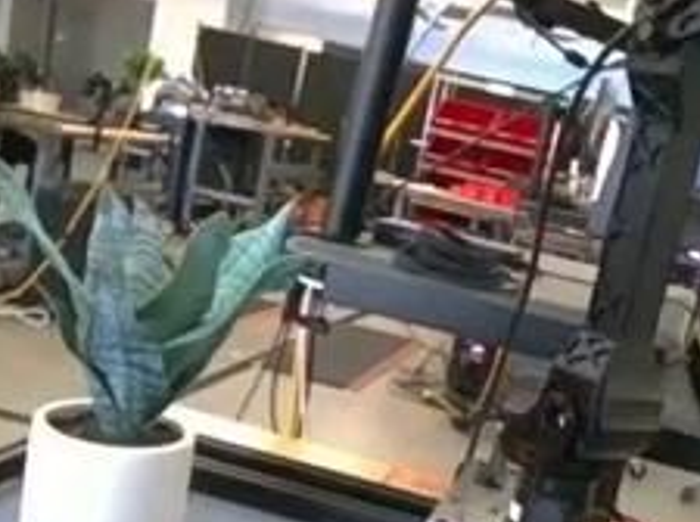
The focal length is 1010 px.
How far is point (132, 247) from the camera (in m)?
0.635
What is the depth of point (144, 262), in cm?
62.3
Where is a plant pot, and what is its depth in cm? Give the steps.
Location: (104, 492)
Edges: (27, 472), (187, 495)
Apparent size = sqrt((187 - 27)**2 + (495 - 472)**2) = 162 px
Physical size ~ 9.7 cm
Distance from the camera = focal length * physical size / apparent size = 1010 * 9.7 / 162 = 60.5 cm
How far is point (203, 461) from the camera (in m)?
0.789
